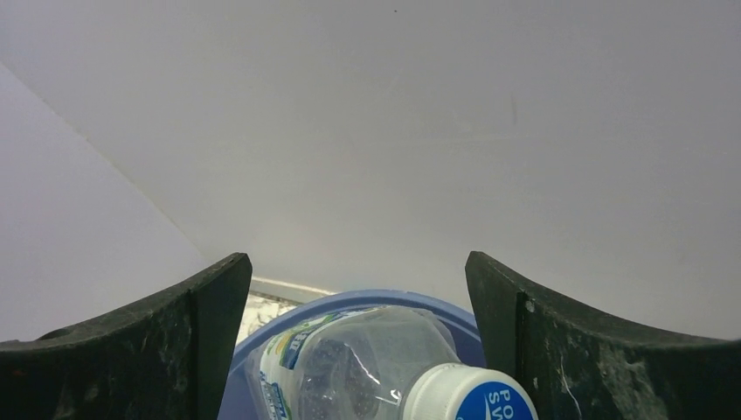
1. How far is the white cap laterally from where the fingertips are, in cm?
Right 3.3 cm.
